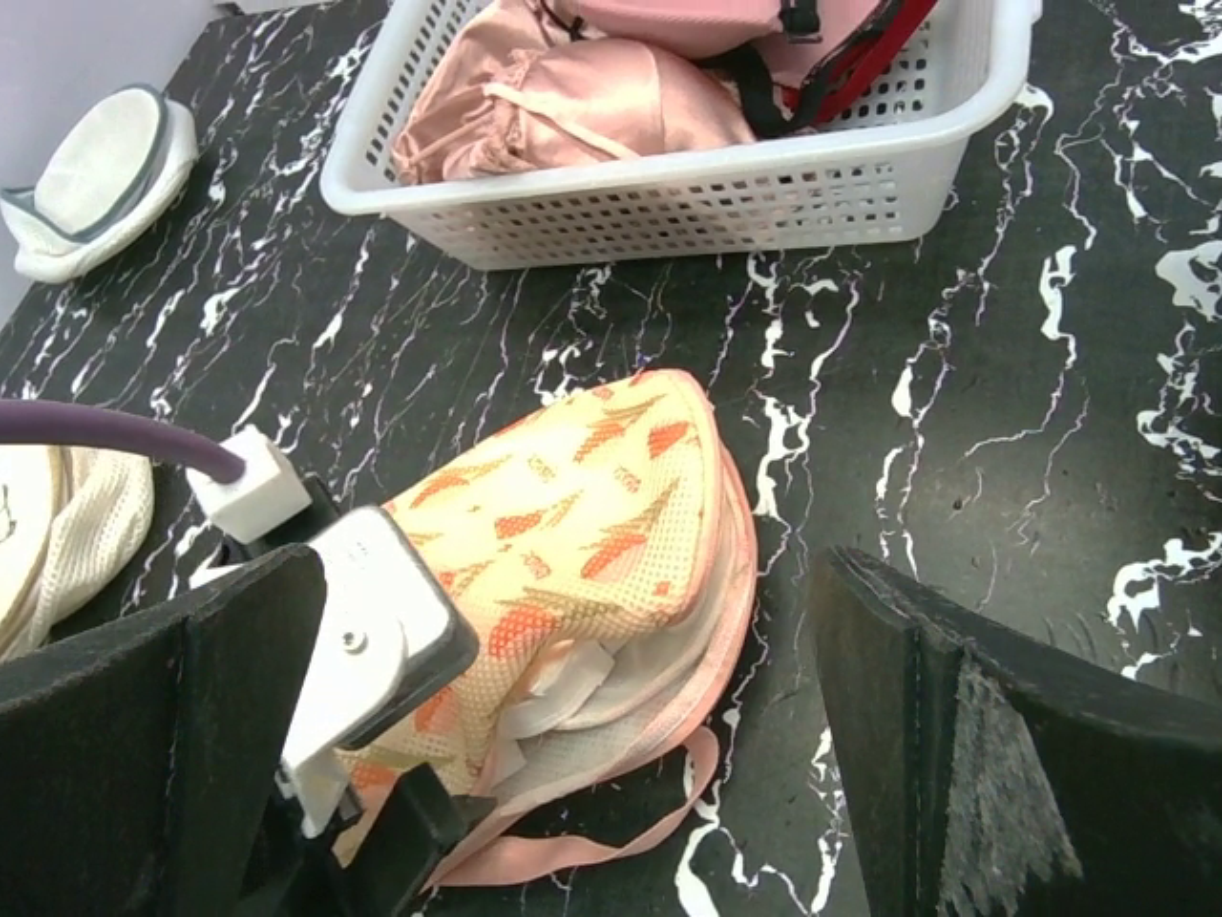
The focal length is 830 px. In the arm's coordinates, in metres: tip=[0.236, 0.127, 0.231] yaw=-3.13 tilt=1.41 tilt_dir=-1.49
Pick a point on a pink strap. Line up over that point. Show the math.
Pink strap: pixel (514, 860)
Spot straight below the gripper: (791, 764)
Error right in the picture ≈ -0.119 m
Error up in the picture ≈ -0.031 m
Picture right, in the arm's axes = (cos(yaw), sin(yaw)) = (cos(-3.13), sin(-3.13)) = (-1.000, -0.012)
Picture up, in the arm's axes = (-sin(yaw), cos(yaw)) = (0.012, -1.000)
Move = error right · picture right + error up · picture up = -0.119 · (-1.000, -0.012) + (-0.031) · (0.012, -1.000) = (0.119, 0.032) m
Target = tip + move = (0.236, 0.127) + (0.119, 0.032) = (0.355, 0.159) m
Length of the move = √(0.119² + 0.032²) = 0.123 m
Lined up before the move (within 0.02 m)? 0.123 ≥ 0.02, so no
